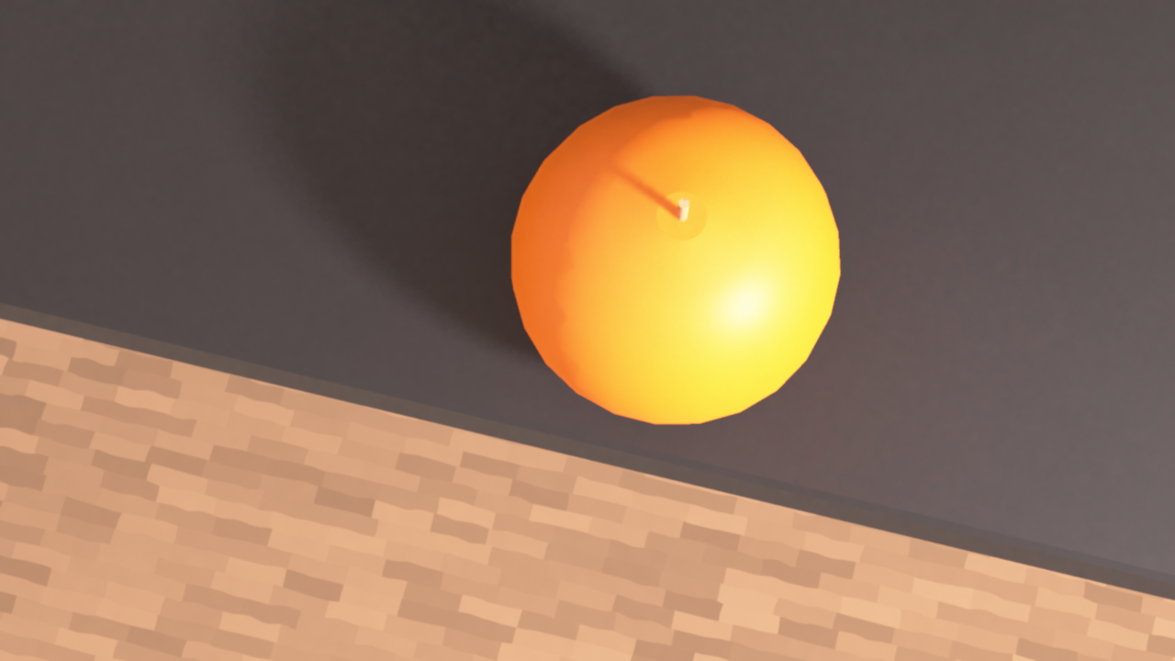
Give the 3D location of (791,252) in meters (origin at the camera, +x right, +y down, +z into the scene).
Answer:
(0.049, -0.019, 0.460)

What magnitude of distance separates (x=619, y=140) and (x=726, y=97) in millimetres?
86

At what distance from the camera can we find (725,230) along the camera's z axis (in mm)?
454

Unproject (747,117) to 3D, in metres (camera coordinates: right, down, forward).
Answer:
(0.040, -0.053, 0.480)

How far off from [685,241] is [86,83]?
0.641 feet

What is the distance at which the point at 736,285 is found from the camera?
0.454 metres

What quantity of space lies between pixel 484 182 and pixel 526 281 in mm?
71

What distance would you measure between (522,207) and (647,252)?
0.149 ft

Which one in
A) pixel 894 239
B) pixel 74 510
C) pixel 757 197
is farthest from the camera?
pixel 74 510

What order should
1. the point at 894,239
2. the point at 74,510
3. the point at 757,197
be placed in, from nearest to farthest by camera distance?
the point at 757,197
the point at 894,239
the point at 74,510

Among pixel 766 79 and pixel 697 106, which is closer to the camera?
pixel 697 106

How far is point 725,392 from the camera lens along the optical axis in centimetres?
46.9

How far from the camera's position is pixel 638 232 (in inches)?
17.88

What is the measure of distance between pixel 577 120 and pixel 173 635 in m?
1.000

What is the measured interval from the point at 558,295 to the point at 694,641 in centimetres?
101.6

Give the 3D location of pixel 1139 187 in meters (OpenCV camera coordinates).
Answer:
(0.155, -0.040, 0.537)

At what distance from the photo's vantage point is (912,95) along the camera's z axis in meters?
0.544

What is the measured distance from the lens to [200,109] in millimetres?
542

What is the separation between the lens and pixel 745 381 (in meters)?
0.468

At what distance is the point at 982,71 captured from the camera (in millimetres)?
545

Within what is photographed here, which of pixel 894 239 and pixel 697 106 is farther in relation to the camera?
pixel 894 239

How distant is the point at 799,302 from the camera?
1.522 feet
